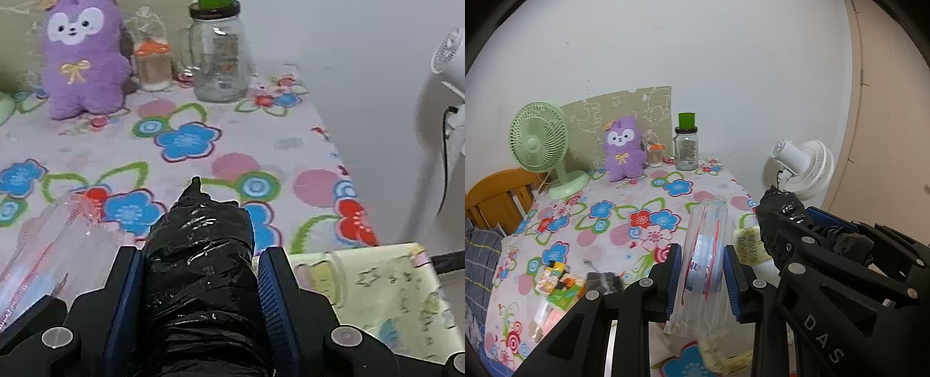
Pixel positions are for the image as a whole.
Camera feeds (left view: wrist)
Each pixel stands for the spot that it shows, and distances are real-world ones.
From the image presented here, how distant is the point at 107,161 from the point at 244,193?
0.181 meters

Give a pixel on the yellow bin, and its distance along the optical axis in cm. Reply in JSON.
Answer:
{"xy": [396, 292], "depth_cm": 24.2}

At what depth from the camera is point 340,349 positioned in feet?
0.253

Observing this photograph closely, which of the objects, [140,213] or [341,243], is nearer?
[341,243]

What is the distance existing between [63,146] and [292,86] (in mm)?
359

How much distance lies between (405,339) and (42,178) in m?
0.432

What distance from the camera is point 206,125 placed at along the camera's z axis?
1.793 ft

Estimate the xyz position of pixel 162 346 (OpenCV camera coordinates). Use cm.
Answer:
(-1.7, 3.9, 9.5)

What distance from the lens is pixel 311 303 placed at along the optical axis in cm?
9.7

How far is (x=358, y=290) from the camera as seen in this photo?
0.789 feet

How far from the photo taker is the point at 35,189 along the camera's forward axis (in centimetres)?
45.2

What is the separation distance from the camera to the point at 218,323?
3.88 inches

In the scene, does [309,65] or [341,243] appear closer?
[341,243]

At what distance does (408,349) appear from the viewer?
0.217 metres

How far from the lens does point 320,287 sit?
23.7cm

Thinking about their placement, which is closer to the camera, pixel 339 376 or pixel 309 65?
pixel 339 376

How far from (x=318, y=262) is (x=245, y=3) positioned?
54.3 centimetres

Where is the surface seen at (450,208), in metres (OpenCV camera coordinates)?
(0.589, 0.065, 1.001)
